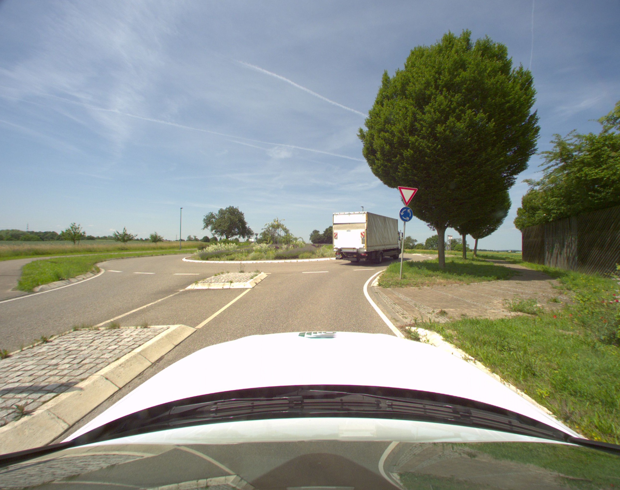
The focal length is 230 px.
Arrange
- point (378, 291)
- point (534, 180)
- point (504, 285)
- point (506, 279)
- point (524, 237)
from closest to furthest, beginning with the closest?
point (378, 291) → point (504, 285) → point (506, 279) → point (534, 180) → point (524, 237)

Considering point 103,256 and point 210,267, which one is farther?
point 103,256

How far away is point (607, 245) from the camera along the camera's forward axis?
986cm

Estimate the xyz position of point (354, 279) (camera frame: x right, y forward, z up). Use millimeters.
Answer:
(1720, 10020, -1535)

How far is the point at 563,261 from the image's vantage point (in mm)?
13250

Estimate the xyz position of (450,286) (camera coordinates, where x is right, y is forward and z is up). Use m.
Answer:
(4.87, 8.30, -1.50)

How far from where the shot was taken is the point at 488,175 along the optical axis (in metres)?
8.73

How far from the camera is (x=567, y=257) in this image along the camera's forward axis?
506 inches

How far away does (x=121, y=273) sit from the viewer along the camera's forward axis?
12.8 metres

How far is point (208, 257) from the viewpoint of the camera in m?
21.2

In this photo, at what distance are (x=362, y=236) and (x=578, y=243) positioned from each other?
1085cm

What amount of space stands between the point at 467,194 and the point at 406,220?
276 cm

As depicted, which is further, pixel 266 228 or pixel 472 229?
pixel 266 228

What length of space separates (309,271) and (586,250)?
44.4 ft

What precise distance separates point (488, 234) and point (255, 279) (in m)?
25.0

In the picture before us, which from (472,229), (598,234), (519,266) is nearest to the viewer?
(598,234)

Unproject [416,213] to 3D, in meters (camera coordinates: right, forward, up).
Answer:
(4.87, 11.04, 1.42)

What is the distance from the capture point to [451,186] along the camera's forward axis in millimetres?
10225

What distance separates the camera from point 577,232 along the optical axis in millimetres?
11825

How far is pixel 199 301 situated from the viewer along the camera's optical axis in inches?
250

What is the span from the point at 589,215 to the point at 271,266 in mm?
16976

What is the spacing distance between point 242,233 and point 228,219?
6092 mm

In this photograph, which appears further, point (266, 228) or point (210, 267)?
point (266, 228)
